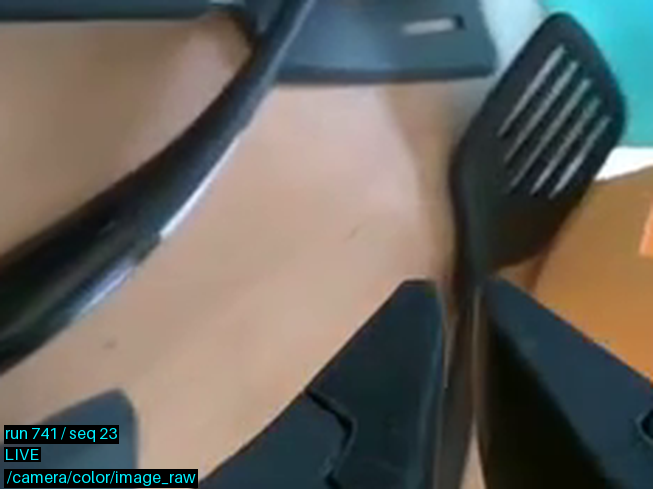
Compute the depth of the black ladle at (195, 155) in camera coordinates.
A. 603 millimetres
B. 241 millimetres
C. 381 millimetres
B. 241 millimetres

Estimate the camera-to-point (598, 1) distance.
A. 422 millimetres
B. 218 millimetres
A. 422 millimetres

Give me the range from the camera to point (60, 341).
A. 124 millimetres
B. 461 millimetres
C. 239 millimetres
C. 239 millimetres

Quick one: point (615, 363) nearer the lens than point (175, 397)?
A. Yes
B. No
A. Yes

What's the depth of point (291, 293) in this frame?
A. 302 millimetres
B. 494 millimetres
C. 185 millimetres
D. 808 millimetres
A. 302 millimetres

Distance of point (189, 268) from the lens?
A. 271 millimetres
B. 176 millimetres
A. 271 millimetres

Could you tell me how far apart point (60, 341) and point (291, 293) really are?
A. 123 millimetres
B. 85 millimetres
B. 85 millimetres

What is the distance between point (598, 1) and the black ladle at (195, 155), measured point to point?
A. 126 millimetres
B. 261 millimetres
B. 261 millimetres

